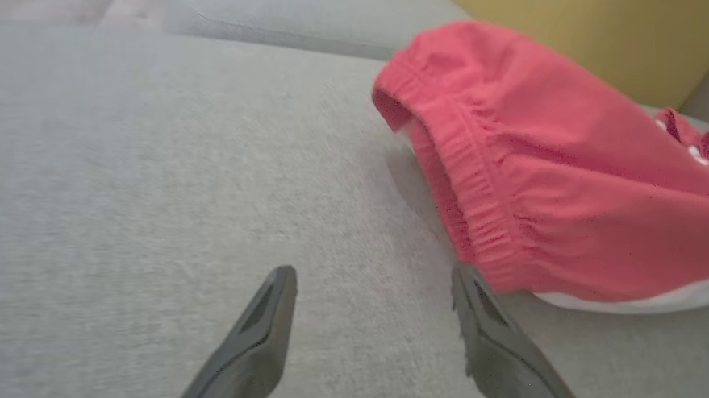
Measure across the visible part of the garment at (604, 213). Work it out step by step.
Physical size ≈ 8.4 cm
Endpoints: (566, 307), (647, 112)
Size in the image = √((647 - 566)² + (307 - 112)²) = 211 px
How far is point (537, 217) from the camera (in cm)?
14.6
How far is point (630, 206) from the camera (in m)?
0.141
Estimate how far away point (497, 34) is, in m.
0.171
